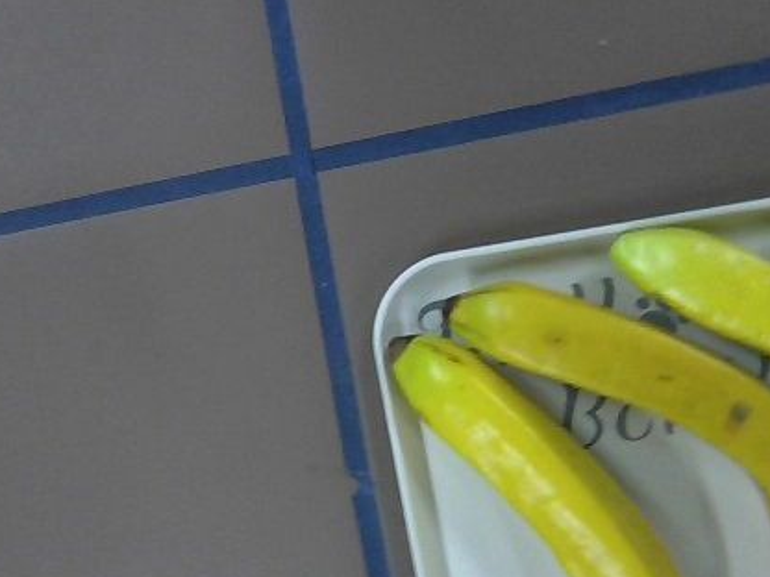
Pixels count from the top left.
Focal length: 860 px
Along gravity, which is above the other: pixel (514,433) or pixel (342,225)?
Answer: pixel (514,433)
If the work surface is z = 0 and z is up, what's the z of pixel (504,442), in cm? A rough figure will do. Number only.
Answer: 3
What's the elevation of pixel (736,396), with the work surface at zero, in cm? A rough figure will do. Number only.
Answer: 3
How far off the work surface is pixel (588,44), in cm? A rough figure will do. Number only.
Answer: 0
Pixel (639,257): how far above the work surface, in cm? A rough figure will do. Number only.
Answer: 2
